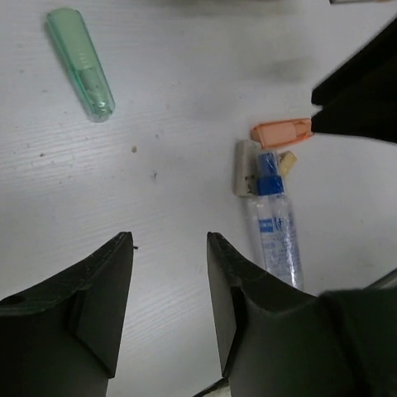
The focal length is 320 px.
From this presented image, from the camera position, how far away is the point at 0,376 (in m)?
0.048

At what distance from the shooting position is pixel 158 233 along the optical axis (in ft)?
0.867

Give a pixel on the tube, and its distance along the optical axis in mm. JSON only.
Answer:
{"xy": [277, 235], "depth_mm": 295}

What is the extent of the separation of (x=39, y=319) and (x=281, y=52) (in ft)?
1.254

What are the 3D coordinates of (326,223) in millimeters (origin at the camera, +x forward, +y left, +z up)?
(365, -141, -28)

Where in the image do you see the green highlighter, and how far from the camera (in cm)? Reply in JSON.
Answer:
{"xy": [80, 65], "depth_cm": 23.8}

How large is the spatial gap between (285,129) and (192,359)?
9.20 inches

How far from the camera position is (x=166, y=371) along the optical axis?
253 mm

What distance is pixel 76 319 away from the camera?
2.85 inches

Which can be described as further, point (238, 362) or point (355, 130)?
point (355, 130)

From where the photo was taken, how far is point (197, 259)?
0.279 meters

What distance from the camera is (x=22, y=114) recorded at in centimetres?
22.4

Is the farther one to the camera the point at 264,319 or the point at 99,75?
the point at 99,75

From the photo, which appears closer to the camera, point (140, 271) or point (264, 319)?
point (264, 319)

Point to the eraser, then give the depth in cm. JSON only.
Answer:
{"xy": [245, 168], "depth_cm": 30.4}

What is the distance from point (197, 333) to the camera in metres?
0.270

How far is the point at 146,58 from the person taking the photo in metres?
0.281

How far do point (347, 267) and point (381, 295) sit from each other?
0.377 metres

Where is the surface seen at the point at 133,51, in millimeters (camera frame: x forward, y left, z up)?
(275, 56, 127)

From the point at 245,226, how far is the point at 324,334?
274 millimetres
